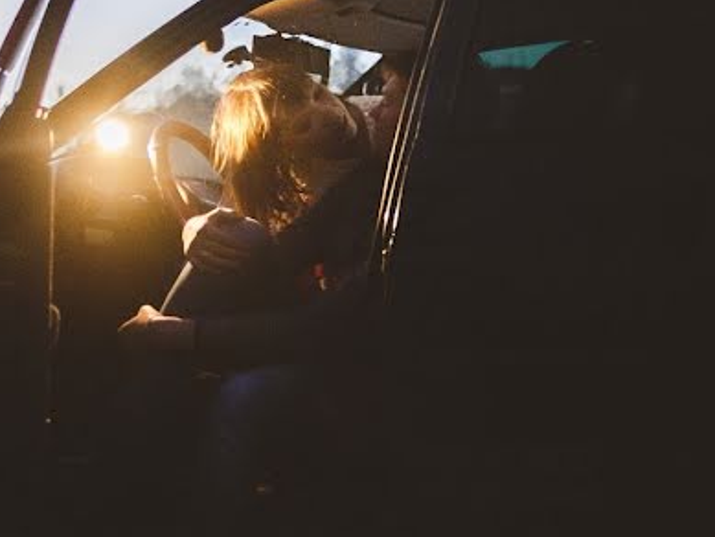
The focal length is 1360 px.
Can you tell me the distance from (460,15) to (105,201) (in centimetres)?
110

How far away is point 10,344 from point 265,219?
31.9 inches

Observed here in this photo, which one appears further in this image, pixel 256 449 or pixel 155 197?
pixel 155 197

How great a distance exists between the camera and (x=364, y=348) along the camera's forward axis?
2979mm

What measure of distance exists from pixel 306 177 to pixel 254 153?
0.15 meters

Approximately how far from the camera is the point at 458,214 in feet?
9.70

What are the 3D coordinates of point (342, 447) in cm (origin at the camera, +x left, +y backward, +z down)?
(3, -300, 39)

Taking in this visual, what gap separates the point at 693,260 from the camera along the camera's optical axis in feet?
9.44

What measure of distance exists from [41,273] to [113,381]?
0.59 metres

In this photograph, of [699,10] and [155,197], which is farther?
[155,197]

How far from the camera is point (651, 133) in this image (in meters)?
2.95

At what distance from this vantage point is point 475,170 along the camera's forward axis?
9.78 feet

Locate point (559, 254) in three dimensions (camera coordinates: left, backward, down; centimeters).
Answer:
(-42, -291, -3)

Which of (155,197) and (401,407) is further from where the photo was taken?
(155,197)

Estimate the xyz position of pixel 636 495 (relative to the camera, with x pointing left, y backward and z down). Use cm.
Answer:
(-57, -291, 47)

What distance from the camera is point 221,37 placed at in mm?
3482

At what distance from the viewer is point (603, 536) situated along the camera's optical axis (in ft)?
9.61

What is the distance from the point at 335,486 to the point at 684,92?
3.68 ft

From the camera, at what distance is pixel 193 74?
3.70 metres

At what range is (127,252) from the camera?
3.64 metres

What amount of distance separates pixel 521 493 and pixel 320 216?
87 cm
